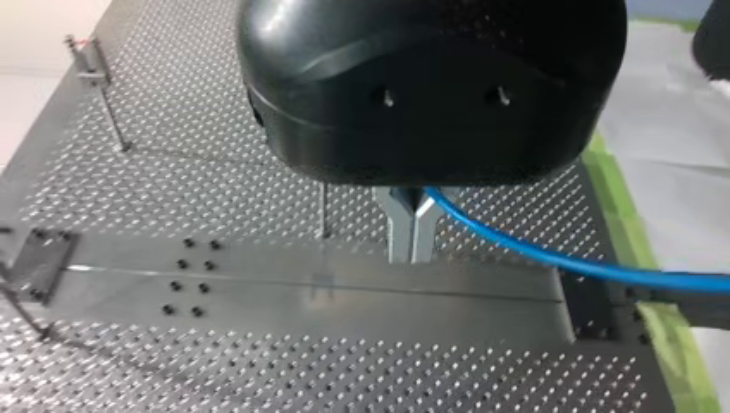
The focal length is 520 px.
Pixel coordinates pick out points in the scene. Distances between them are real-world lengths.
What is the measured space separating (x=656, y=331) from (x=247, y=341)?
0.461 metres

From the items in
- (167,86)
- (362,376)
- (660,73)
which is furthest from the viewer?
(660,73)

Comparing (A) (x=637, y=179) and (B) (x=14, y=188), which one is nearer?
(B) (x=14, y=188)

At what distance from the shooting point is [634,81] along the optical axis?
927 mm

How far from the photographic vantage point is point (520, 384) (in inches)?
21.58

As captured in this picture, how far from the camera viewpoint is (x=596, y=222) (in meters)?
0.702

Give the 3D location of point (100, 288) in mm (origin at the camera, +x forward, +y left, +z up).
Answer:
(577, 295, -77)

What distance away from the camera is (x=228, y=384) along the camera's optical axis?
52.4cm

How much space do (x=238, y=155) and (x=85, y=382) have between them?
340 mm

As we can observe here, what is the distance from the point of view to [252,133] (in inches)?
29.75

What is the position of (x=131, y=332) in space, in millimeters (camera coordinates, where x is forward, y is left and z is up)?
(548, 247, -120)

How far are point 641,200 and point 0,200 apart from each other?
0.838 m

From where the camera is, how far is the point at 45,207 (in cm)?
64.1

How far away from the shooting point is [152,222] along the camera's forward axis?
640 millimetres

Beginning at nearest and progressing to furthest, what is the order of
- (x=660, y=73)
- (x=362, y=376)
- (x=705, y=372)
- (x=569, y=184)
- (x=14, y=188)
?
(x=362, y=376) → (x=705, y=372) → (x=14, y=188) → (x=569, y=184) → (x=660, y=73)

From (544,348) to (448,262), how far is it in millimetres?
145

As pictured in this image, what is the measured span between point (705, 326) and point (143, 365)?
624mm

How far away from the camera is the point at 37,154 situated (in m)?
0.694

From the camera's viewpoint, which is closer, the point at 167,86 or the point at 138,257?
the point at 138,257

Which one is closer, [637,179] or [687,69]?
[637,179]

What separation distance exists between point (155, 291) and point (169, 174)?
18.0cm

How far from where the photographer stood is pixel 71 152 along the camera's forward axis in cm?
70.1

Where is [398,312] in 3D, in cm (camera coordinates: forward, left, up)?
(59.1, -3.3, -10.7)
